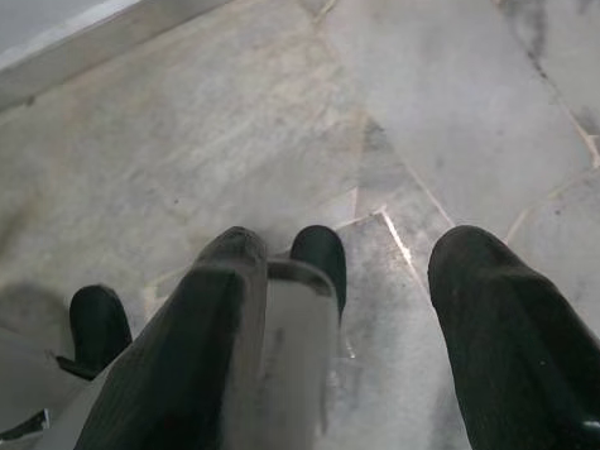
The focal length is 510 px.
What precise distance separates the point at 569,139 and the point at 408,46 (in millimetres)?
230

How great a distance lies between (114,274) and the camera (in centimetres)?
66.4

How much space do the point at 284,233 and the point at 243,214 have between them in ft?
0.19

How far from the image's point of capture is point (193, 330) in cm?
6.6

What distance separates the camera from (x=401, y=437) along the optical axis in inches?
24.51

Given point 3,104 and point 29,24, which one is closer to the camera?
point 29,24

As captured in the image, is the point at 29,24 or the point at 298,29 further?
the point at 298,29

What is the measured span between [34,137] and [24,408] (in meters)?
0.40

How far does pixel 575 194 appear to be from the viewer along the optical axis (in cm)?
61.9

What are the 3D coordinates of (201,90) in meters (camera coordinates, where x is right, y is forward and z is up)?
(-0.128, 0.664, 0.175)

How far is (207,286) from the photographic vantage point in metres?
0.07

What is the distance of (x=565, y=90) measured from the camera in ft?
2.05

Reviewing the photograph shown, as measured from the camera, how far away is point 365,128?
0.64m

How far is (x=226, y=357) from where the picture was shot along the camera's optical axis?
0.210 ft

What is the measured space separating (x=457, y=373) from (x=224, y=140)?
60.0 cm

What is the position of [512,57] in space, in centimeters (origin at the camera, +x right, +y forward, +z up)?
(26.6, 63.3, 21.0)

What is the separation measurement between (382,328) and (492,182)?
0.23m

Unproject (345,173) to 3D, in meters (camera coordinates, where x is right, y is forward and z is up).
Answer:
(0.058, 0.644, 0.065)

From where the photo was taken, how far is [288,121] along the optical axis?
65.3 cm

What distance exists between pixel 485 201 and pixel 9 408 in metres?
0.54
